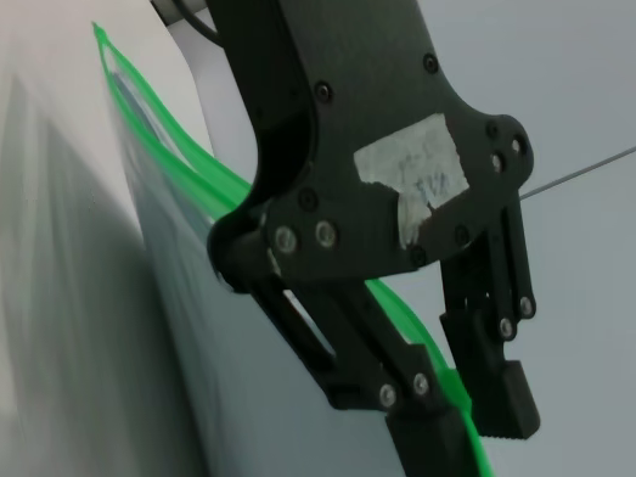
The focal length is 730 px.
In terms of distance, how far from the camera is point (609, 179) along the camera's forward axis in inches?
22.38

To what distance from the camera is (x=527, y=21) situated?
26.17 inches

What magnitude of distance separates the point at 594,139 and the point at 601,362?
18.7cm

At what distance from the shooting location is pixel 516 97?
2.070ft

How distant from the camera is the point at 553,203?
0.573 metres

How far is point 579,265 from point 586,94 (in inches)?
6.28

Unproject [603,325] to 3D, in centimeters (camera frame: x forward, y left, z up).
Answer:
(51.8, -20.1, -6.1)

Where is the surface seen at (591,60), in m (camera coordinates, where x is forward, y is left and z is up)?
(0.627, -0.234, 0.152)

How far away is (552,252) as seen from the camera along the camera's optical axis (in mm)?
555

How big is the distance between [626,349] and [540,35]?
0.973ft

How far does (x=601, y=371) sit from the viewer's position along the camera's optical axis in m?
0.504

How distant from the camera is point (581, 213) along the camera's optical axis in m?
0.563

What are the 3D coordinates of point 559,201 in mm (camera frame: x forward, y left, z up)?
(573, -189, 29)

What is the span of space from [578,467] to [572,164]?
0.774 feet

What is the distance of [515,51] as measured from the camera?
653 millimetres

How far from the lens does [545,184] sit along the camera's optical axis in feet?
1.920

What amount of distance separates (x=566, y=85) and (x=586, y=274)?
177 mm
